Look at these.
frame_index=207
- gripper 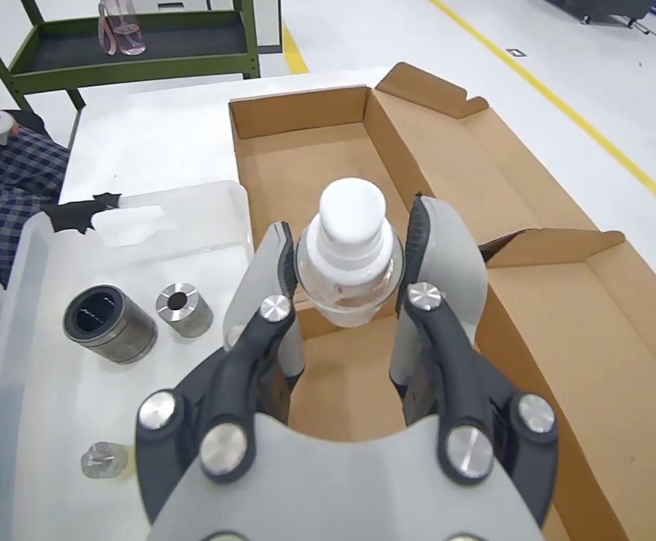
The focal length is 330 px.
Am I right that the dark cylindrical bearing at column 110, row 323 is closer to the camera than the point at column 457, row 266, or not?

No.

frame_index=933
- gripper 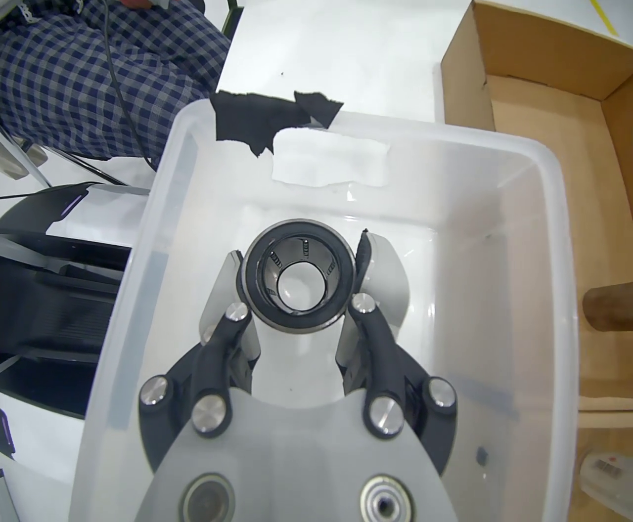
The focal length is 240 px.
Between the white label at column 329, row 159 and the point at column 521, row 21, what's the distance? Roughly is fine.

Around 24 cm.

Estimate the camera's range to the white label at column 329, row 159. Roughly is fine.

Looks like 17 cm.

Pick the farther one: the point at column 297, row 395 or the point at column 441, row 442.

The point at column 297, row 395.

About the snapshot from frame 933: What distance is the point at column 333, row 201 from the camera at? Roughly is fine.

Depth: 19 cm.

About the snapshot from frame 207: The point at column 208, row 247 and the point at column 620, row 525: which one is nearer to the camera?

Pretty sure it's the point at column 620, row 525.

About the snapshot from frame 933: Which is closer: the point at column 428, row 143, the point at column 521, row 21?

The point at column 428, row 143 is nearer the lens.

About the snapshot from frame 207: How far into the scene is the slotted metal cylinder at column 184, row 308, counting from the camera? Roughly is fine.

Estimated at 32 cm.

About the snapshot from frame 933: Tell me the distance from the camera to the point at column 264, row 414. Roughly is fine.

About 6 cm.

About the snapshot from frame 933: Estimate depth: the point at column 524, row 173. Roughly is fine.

Maybe 12 cm.

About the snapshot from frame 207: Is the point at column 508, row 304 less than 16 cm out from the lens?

No.

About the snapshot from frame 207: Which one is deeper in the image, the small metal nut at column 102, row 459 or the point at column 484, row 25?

The farther one is the point at column 484, row 25.

